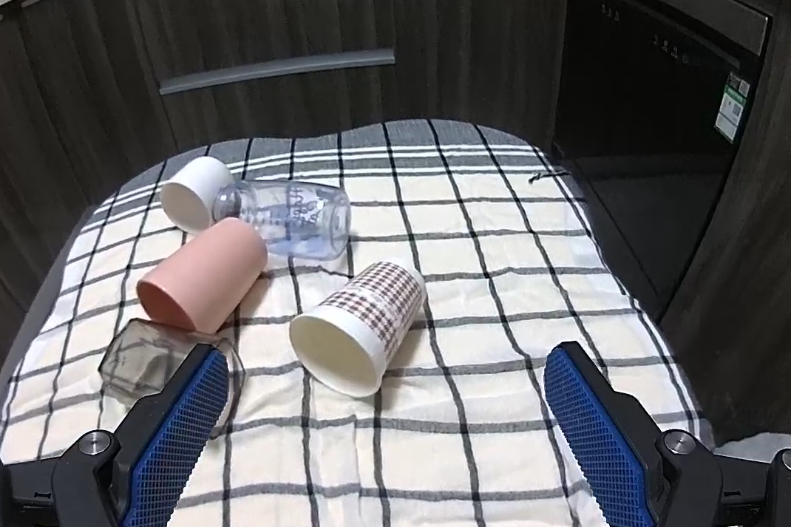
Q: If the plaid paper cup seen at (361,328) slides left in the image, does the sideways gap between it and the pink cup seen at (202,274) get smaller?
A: yes
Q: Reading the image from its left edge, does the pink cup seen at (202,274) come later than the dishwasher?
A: no
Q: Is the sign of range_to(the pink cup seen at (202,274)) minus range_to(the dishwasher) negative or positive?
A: negative
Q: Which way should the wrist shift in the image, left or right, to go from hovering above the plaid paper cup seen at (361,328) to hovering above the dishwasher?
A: right
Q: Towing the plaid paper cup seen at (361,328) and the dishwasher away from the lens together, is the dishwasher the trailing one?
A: no
